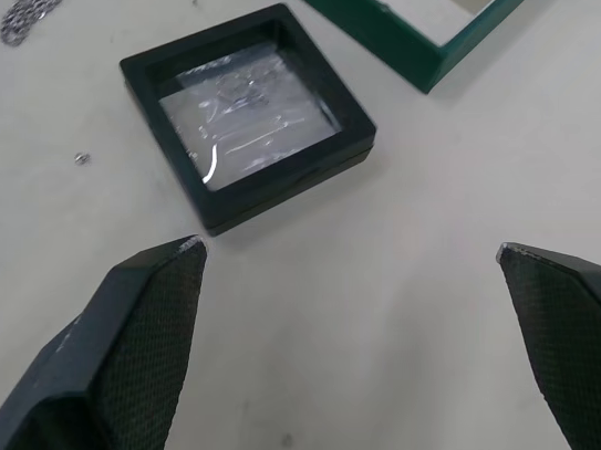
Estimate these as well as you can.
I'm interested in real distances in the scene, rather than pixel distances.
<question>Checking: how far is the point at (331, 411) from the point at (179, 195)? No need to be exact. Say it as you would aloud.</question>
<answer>Nine centimetres.</answer>
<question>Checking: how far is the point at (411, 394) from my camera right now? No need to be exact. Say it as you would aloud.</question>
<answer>Thirteen centimetres.</answer>
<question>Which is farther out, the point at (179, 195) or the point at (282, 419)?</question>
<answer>The point at (179, 195).</answer>
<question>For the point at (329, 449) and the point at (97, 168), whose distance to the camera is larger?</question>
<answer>The point at (97, 168).</answer>
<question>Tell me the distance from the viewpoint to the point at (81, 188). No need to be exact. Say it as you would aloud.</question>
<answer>Fifteen centimetres.</answer>
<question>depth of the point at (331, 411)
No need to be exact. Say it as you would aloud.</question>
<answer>Thirteen centimetres.</answer>
